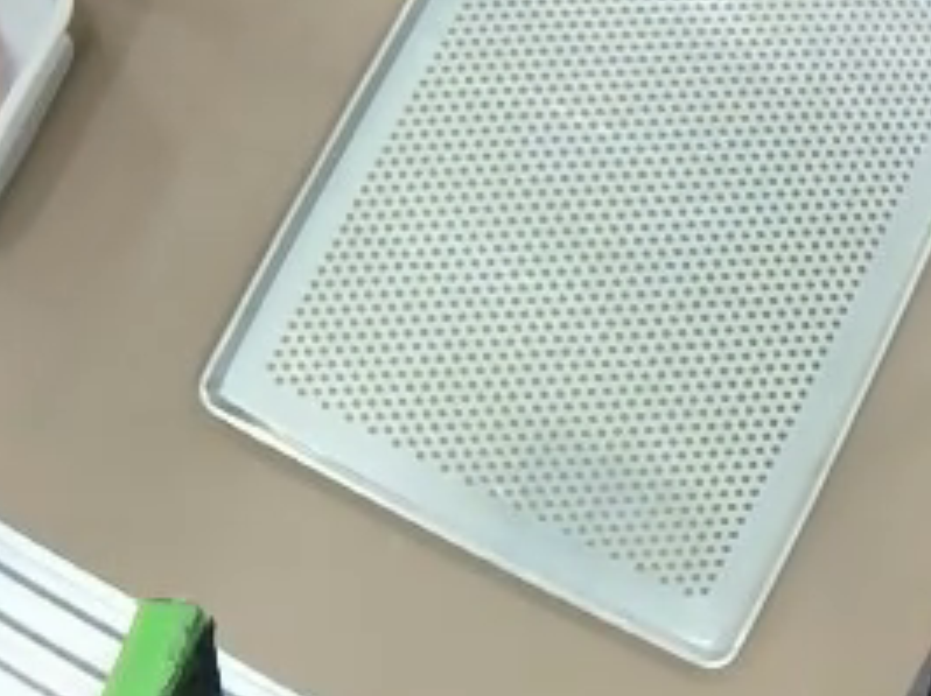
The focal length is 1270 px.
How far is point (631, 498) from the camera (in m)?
0.639
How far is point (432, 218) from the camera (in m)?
0.657
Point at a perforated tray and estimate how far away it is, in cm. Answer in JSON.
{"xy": [582, 292], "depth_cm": 65.4}
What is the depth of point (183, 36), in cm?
67.0
